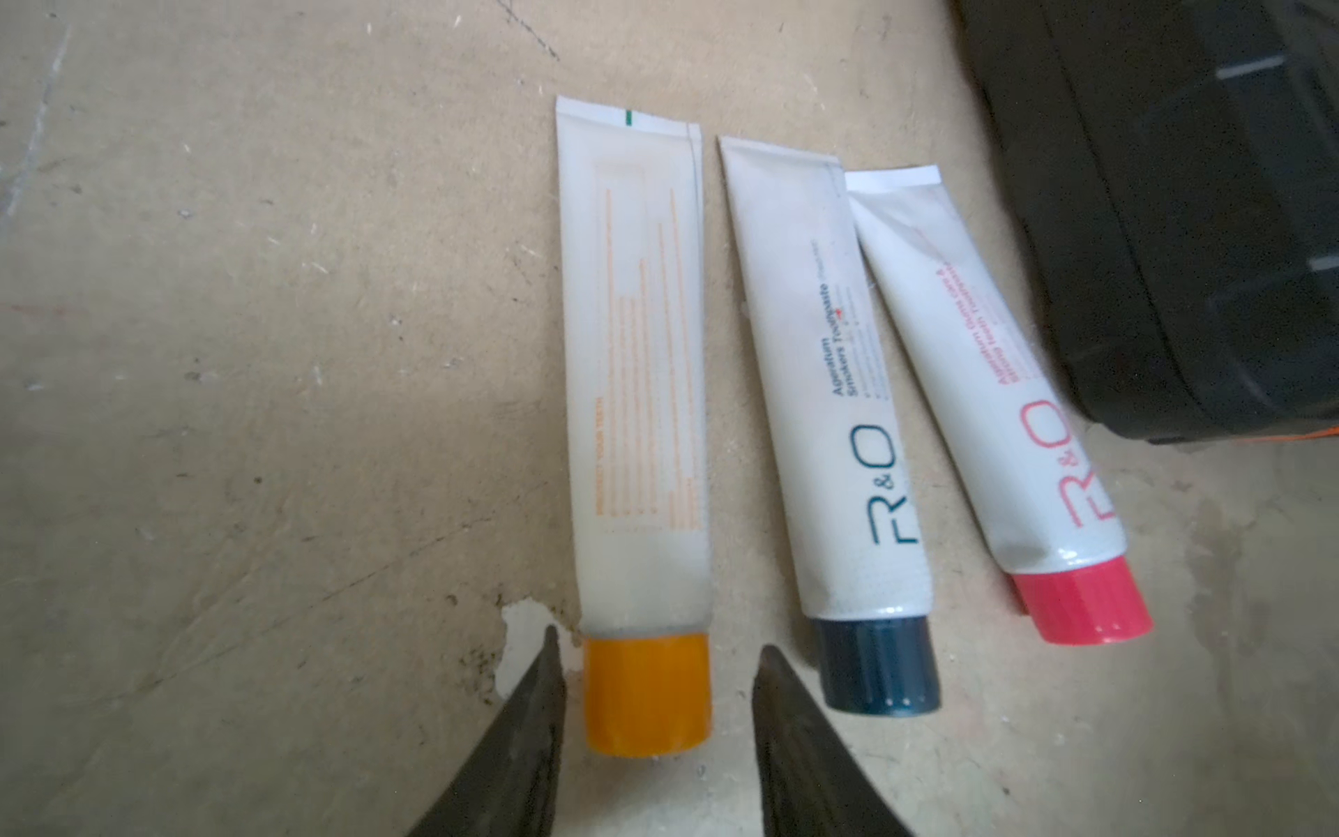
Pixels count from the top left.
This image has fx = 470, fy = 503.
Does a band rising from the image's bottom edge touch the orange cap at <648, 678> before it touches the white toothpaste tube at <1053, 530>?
yes
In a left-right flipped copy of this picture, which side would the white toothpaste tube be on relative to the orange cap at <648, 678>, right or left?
left
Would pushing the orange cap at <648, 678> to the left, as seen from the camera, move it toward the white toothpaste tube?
no
